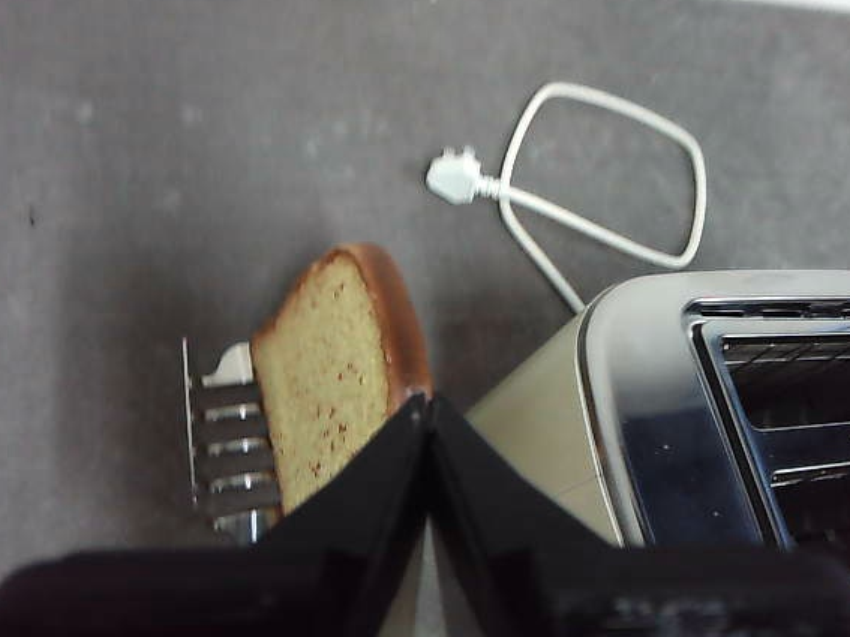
side-to-side offset of the bread from fingertips
A: 4 centimeters to the right B: 4 centimeters to the left

B: 4 centimeters to the left

How far must I translate sideways so my jaws align with the toaster?
A: 10 centimeters to the left B: 10 centimeters to the right

B: 10 centimeters to the right

What forward advance puts the fingertips level with the toaster?
A: 2 centimeters B: 10 centimeters C: 5 centimeters D: 3 centimeters

B: 10 centimeters

How far is it, along the gripper's heading, from the fingertips to the bread?
A: 15 centimeters B: 8 centimeters

A: 15 centimeters

